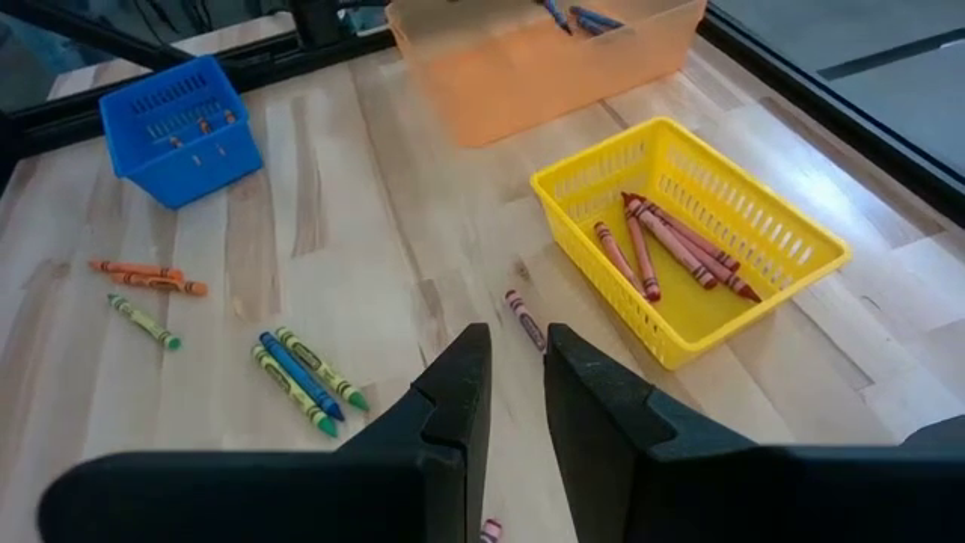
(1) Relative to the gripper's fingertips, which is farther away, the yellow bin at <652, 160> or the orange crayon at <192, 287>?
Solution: orange crayon
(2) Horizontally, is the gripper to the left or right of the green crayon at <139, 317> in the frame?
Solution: right
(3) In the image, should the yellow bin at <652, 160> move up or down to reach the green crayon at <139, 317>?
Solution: down
